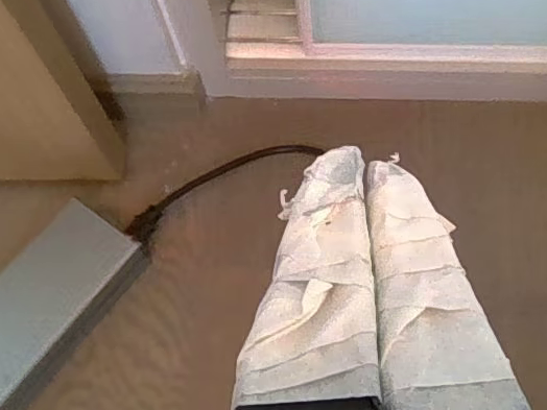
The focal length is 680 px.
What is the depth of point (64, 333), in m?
0.679
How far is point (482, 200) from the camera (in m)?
0.774
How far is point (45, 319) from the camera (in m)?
0.679
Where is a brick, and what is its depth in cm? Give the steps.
Pixel: (41, 302)
Edges: (2, 270), (80, 340)
Apparent size = sqrt((80 - 2)^2 + (340 - 270)^2) = 105 px
Actual size: about 10.9 cm
Distance = focal length * actual size / apparent size = 680 * 10.9 / 105 = 70.6 cm
